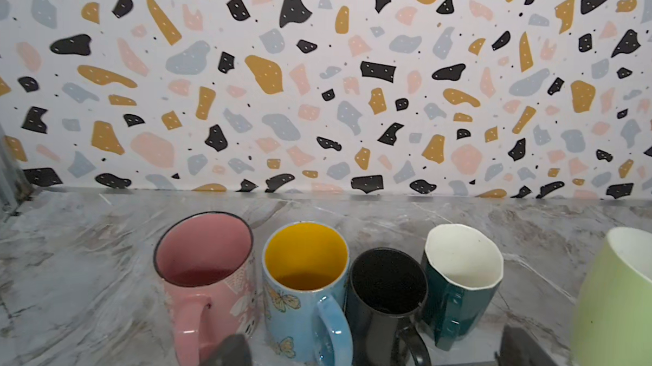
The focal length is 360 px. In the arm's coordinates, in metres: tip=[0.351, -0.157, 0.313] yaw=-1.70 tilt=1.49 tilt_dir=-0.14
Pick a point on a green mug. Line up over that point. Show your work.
Green mug: pixel (644, 311)
Where the gripper would land: below the picture
Offset right in the picture ≈ 0.204 m
Offset up in the picture ≈ 0.104 m
Picture right, in the arm's axes = (cos(yaw), sin(yaw)) = (cos(-1.70), sin(-1.70)) = (-0.129, -0.992)
Picture up, in the arm's axes = (-sin(yaw), cos(yaw)) = (0.992, -0.129)
Move = offset right × picture right + offset up × picture up = 0.204 × (-0.129, -0.992) + 0.104 × (0.992, -0.129) = (0.077, -0.216) m
Target = tip + move = (0.351, -0.157) + (0.077, -0.216) = (0.428, -0.373) m
Distance to move = √(0.077² + (-0.216)²) = 0.229 m
Already lined up (within 0.02 m)? 0.229 ≥ 0.02, so no
